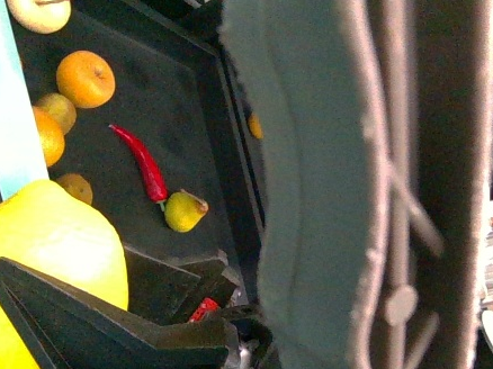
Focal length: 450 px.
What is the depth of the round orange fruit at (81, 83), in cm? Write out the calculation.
Physical size ≈ 7.8 cm
Opposite edges: (68, 97), (104, 60)
Apparent size = √((104 - 68)² + (97 - 60)²) = 52 px
Depth = focal length × physical size / apparent size = 450 × 7.8 / 52 = 67.5 cm
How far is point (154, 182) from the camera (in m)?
0.759
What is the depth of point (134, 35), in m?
0.841
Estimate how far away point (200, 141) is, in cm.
97.5
